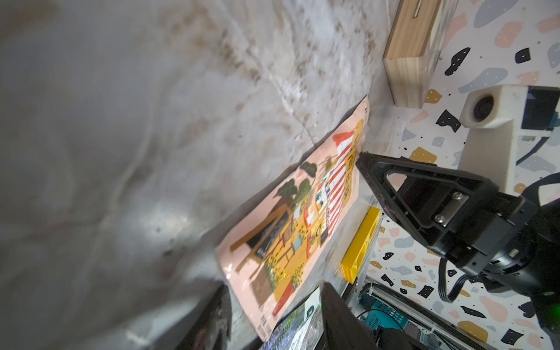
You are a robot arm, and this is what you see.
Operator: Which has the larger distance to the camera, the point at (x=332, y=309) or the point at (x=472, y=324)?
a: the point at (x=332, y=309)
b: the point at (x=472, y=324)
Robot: b
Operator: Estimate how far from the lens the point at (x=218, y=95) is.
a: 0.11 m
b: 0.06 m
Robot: b
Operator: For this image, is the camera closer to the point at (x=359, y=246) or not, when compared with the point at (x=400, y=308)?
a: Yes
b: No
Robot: a
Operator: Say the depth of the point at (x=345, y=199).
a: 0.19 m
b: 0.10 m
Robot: a
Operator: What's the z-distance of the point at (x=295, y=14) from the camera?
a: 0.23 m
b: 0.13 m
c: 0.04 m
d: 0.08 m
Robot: d
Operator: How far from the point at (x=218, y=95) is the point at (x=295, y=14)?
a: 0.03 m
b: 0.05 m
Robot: b
